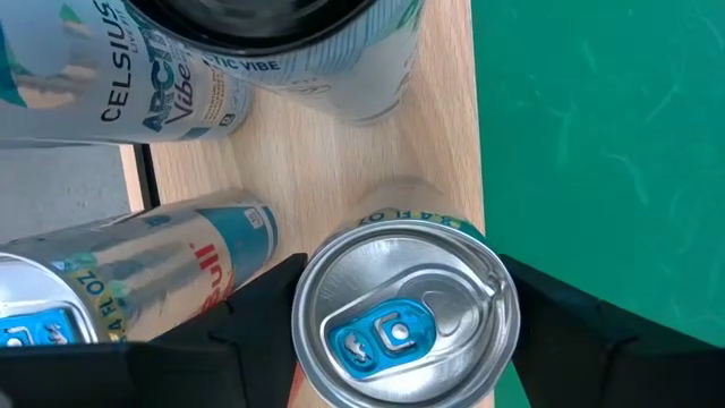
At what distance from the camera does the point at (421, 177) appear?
about 20.7 centimetres
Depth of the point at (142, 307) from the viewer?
about 10.8 centimetres
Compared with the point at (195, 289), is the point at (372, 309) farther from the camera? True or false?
false
